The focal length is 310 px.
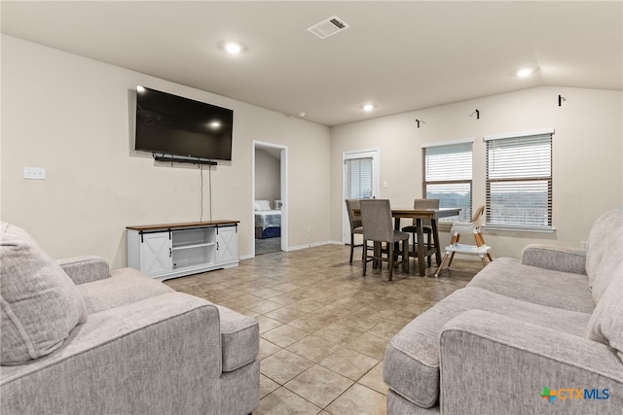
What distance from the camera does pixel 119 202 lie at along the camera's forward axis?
3.79 m

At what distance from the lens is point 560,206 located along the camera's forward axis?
14.2 feet

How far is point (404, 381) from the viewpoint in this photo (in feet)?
3.42

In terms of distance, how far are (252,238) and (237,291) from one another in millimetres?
1978

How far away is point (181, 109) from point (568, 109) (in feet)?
17.1

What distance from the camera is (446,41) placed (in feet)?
10.2

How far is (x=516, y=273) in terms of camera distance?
205 centimetres

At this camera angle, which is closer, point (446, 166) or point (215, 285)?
point (215, 285)

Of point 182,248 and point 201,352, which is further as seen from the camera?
point 182,248

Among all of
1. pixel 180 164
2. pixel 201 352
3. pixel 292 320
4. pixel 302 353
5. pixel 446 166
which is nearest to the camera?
pixel 201 352

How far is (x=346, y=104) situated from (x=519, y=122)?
8.55 ft

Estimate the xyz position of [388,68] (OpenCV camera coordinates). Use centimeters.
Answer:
(94, -168, 379)

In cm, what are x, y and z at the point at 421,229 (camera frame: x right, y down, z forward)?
(139, 28, 396)

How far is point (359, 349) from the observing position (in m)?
2.06

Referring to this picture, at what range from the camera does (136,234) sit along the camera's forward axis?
3645mm

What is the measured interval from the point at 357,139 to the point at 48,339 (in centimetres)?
610

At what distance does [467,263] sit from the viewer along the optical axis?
4.66 metres

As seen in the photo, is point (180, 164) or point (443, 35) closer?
point (443, 35)

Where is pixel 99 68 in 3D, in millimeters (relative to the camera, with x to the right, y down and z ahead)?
(-2440, -1604, 3611)

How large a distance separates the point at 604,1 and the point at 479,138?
2.81 m

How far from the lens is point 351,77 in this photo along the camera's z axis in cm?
407

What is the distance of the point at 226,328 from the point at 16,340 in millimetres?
628

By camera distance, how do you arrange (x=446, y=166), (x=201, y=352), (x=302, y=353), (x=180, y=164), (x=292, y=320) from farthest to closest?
(x=446, y=166) → (x=180, y=164) → (x=292, y=320) → (x=302, y=353) → (x=201, y=352)
